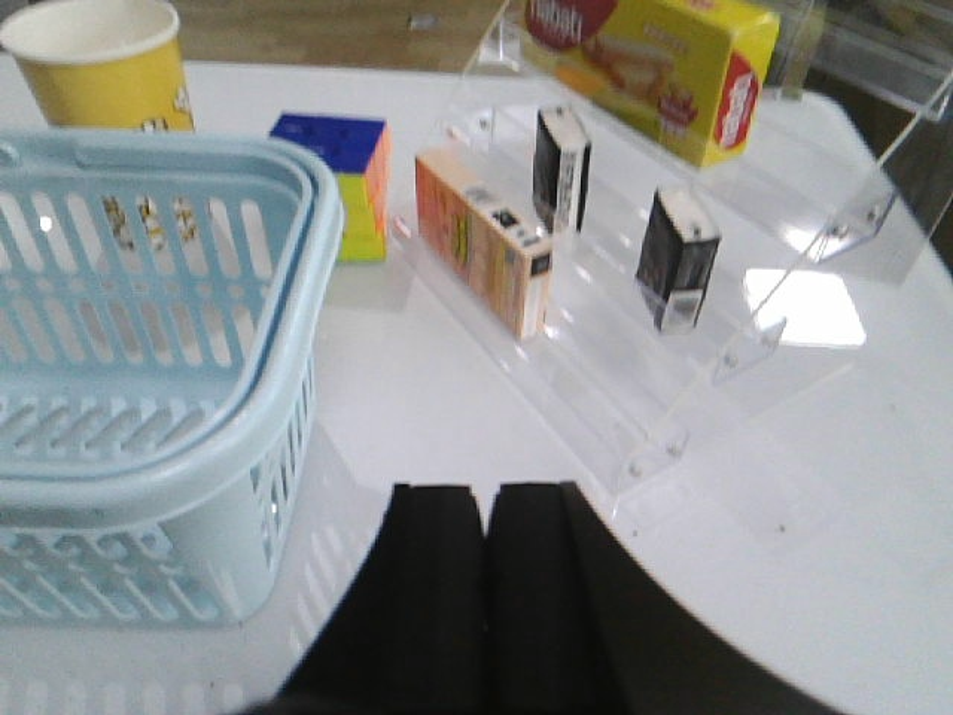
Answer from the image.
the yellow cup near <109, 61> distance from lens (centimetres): 49
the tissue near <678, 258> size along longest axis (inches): 3
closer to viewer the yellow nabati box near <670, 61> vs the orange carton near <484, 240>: yellow nabati box
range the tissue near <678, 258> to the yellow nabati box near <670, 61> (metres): 0.12
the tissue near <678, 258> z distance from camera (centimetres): 40
